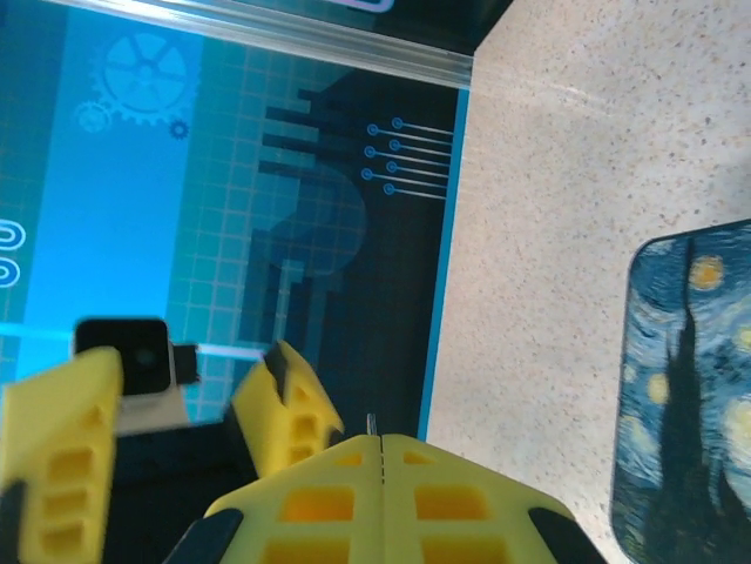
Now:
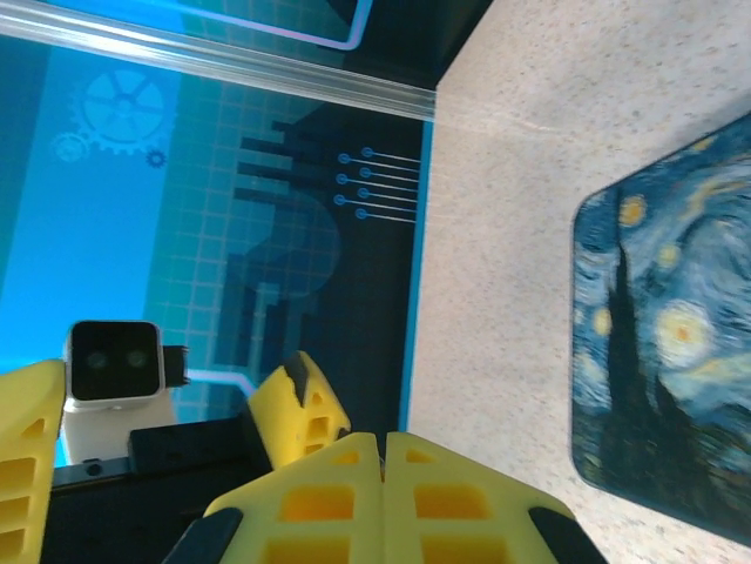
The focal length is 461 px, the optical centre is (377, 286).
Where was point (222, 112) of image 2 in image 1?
[246, 79]
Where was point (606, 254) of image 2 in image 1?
[668, 313]
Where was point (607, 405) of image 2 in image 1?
[657, 482]
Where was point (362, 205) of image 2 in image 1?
[390, 179]
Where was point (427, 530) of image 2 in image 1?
on the gripper
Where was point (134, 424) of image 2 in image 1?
moved
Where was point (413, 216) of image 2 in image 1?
[444, 193]
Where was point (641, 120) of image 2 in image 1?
[712, 129]
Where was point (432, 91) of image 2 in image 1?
[469, 56]
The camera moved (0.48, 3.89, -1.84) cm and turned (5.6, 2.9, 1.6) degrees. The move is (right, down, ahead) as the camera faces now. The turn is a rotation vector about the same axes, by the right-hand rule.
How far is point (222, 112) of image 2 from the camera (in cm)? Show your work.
Match in image 1: (246, 79)
Lens distortion: small
Without the rotation = (246, 79) rotated by (-5.6, -2.9, -1.6) degrees = (221, 132)
Shift in y = 132 − 112 = 20 px
Pixels from centre = 132 − 286 = -154 px
Depth = (focal length × move down − pixels from centre × move ahead) ÷ shift = (461 × 3.89 − (-154) × (-1.84)) ÷ 20 = (1793.29 − 283.36) ÷ 20 = 1509.93 ÷ 20 = 75.5 cm
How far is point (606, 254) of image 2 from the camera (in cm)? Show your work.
Match in image 1: (668, 313)
Lens distortion: small
Without the rotation = (668, 313) rotated by (-5.6, -2.9, -1.6) degrees = (640, 349)
Shift in y = 349 − 254 = 95 px
Pixels from centre = 349 − 286 = 63 px
Depth = (focal length × move down − pixels from centre × move ahead) ÷ shift = (461 × 3.89 − 63 × (-1.84)) ÷ 95 = (1793.29 − (-115.92)) ÷ 95 = 1909.21 ÷ 95 = 20.1 cm
